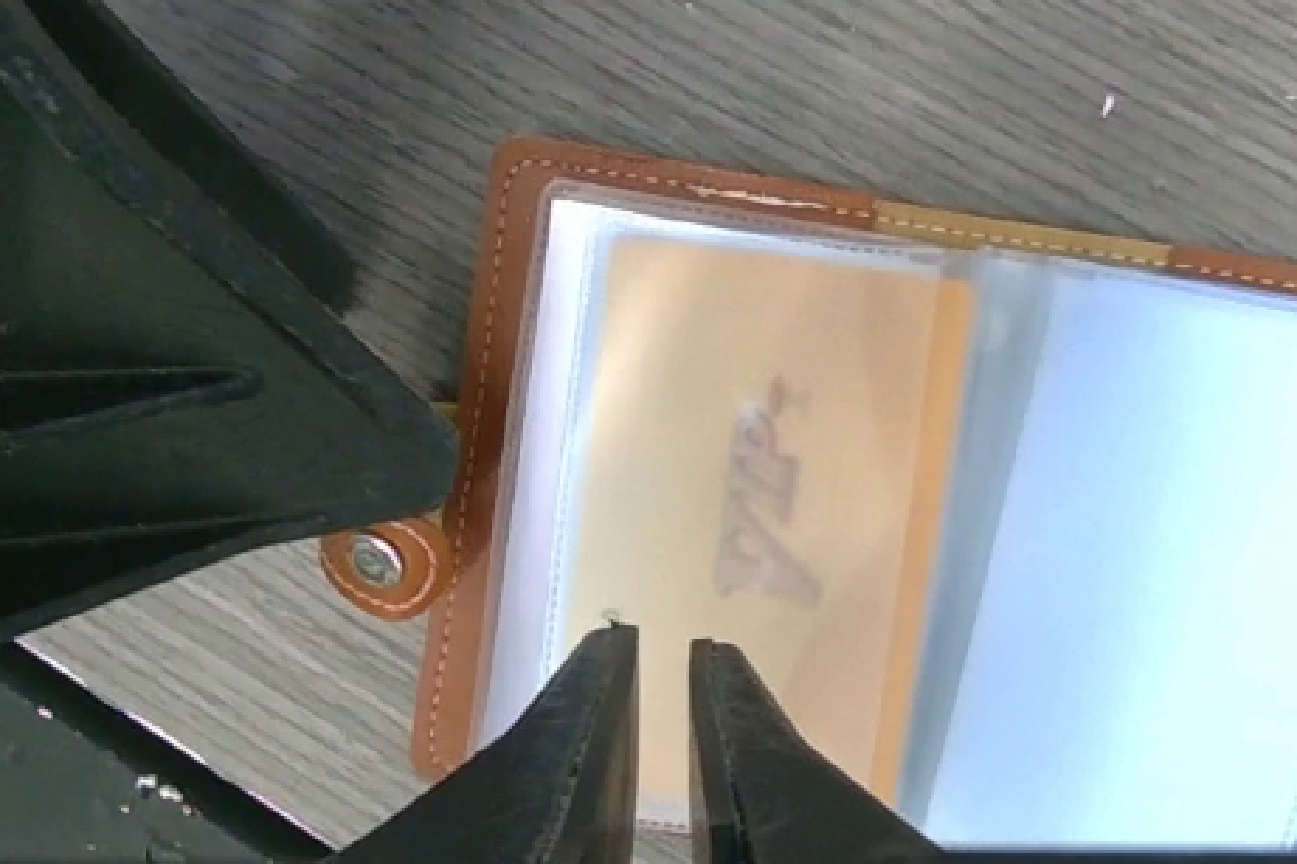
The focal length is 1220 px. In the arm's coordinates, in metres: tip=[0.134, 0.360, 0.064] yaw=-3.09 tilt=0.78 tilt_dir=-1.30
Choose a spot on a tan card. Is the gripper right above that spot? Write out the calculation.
Tan card: pixel (772, 378)
Going straight down, the gripper lands at: (716, 603)
Offset right in the image ≈ 0.009 m
Offset up in the image ≈ 0.036 m
Image right, in the arm's axes = (cos(yaw), sin(yaw)) = (cos(-3.09), sin(-3.09)) = (-0.999, -0.052)
Image up, in the arm's axes = (-sin(yaw), cos(yaw)) = (0.052, -0.999)
Move = offset right · image right + offset up · image up = 0.009 · (-0.999, -0.052) + 0.036 · (0.052, -0.999) = (-0.007, -0.036) m
New position = tip + move = (0.134, 0.360) + (-0.007, -0.036) = (0.127, 0.324) m
Distance to move = √((-0.007)² + (-0.036)²) = 0.037 m
Lined up (within 0.02 m)? 0.037 ≥ 0.02, so no
